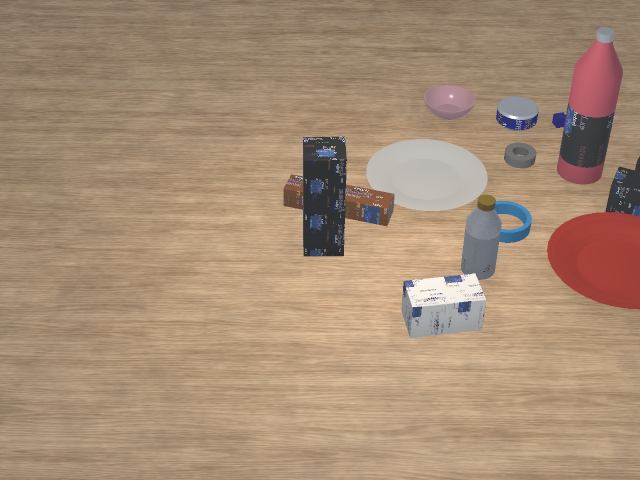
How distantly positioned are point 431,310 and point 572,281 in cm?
28.6

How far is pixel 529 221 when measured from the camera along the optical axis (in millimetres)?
2085

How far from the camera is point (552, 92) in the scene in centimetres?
246.8

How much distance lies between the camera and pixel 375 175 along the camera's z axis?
2207mm

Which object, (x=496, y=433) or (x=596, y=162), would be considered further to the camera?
(x=596, y=162)

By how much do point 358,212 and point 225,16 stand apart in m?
0.828

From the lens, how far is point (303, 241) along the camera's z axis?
6.614 feet

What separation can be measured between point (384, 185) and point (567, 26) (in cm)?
79.2

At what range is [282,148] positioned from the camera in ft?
7.534

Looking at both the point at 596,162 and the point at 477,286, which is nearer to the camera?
the point at 477,286

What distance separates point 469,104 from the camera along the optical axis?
239.3 centimetres

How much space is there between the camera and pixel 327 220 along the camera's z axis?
1.987 meters

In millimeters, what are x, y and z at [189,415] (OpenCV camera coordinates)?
(-200, 269, 1749)

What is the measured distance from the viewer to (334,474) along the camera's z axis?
166.4 cm

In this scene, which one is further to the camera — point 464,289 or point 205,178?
point 205,178

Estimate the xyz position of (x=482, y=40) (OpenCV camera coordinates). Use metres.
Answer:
(0.375, -0.461, 2.637)

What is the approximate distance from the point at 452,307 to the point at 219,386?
1.301ft
